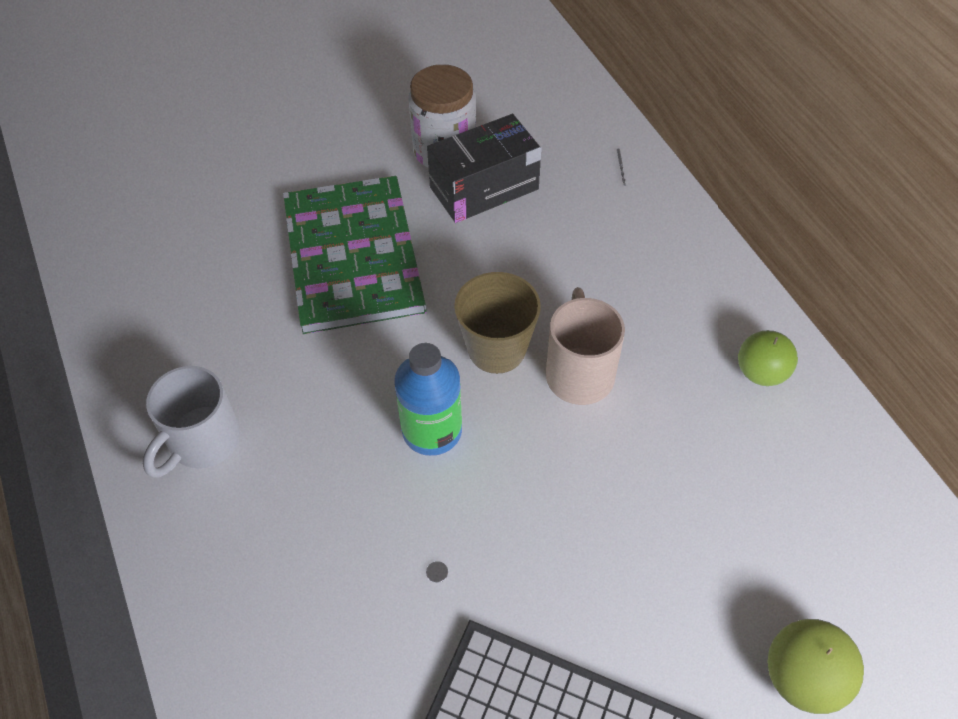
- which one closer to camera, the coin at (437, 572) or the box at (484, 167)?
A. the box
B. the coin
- B
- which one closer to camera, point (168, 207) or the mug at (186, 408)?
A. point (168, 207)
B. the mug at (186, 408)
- B
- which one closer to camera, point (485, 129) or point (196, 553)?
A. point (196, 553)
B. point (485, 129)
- A
